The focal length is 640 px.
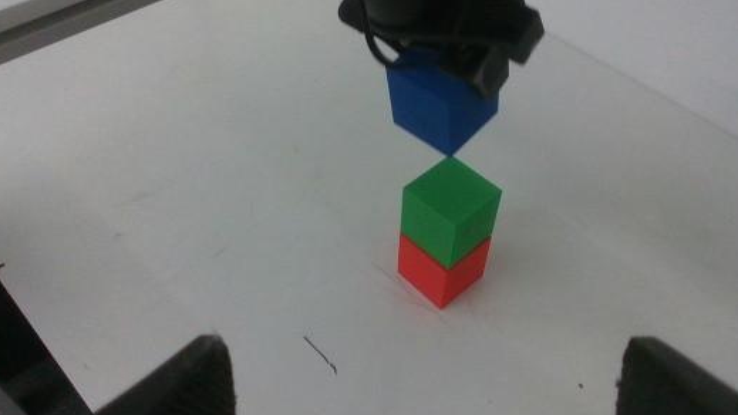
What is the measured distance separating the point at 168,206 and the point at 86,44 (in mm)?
270

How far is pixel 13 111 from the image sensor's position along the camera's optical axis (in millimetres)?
634

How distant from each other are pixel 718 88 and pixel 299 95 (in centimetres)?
42.6

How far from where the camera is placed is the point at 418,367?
0.46m

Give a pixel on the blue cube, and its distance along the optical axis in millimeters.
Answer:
(438, 103), 379 millimeters

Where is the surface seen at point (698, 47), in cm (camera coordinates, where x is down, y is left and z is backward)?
(-16.0, -33.0, -64.0)

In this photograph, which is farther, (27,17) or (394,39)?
(27,17)

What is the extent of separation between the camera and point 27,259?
0.52m

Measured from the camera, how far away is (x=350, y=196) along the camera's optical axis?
57.3 centimetres

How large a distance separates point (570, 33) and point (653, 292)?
35.6cm

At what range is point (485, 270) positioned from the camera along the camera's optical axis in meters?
0.52

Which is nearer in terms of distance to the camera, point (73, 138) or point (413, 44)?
point (413, 44)

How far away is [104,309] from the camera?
0.49m

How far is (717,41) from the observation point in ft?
2.05

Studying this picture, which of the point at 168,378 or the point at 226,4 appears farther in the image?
the point at 226,4

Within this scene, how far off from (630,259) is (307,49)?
1.334 ft

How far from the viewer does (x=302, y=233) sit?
0.54 m

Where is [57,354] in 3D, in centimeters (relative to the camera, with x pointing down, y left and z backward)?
(10.4, 22.0, -46.2)
